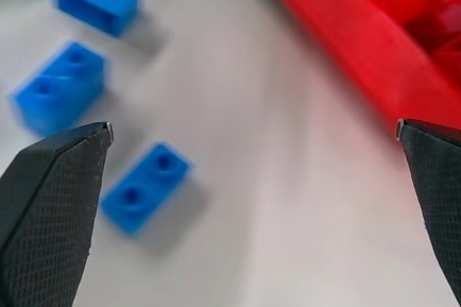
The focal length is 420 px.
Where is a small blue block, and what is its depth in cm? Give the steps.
Location: (154, 177)
Edge pixels: (114, 222), (175, 153)
Apparent span = √((175 − 114)² + (222 − 153)²) = 92 px
Physical span ≈ 3.2 cm
Depth = focal length × physical span ÷ apparent span = 420 × 3.2 ÷ 92 = 14.6 cm
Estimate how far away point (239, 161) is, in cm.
17.8
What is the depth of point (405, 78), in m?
0.17
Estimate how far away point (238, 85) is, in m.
0.20
